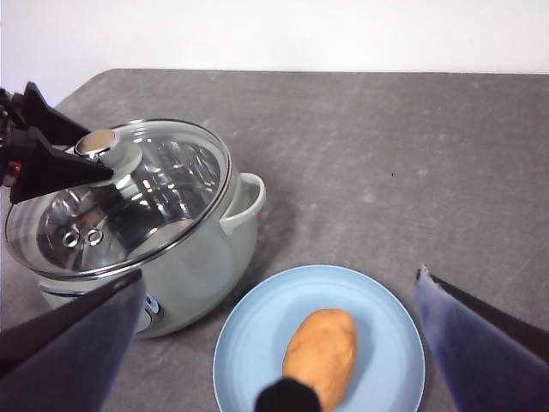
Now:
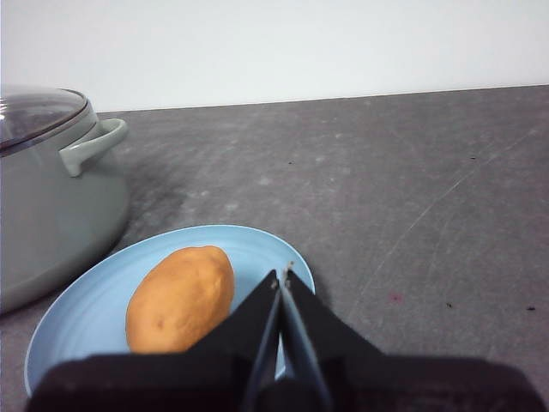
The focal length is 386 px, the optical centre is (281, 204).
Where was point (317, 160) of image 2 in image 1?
[420, 174]
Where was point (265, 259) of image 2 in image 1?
[376, 304]
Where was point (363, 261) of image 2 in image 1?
hidden
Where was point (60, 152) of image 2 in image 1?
[220, 221]
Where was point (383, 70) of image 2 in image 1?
[499, 46]
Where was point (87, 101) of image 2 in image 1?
[228, 157]
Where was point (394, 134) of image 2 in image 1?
[502, 143]
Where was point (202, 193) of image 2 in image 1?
[312, 206]
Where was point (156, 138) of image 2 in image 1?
[258, 119]
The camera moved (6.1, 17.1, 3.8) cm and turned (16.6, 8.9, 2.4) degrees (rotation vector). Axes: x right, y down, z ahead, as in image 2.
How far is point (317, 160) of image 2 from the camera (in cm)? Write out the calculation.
In image 1: (420, 174)
Lens distortion: small
Without the rotation = (420, 174) rotated by (-16.6, -8.9, -2.4) degrees = (358, 282)
Disparity in y = 282 - 160 = 122 px
Pixels from centre = 282 - 204 = 78 px
Depth = (focal length * move down - pixels from centre * move ahead) / disparity = (386 * 17.1 - 78 * 3.8) / 122 = (6600.6 - 296.4) / 122 = 6304.2 / 122 = 51.7 cm
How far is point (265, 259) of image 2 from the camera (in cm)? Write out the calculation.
In image 1: (376, 304)
Lens distortion: small
Without the rotation = (376, 304) rotated by (-16.6, -8.9, -2.4) degrees = (329, 429)
Disparity in y = 429 - 259 = 170 px
Pixels from centre = 429 - 204 = 225 px
Depth = (focal length * move down - pixels from centre * move ahead) / disparity = (386 * 17.1 - 225 * 3.8) / 170 = (6600.6 - 855) / 170 = 5745.6 / 170 = 33.8 cm
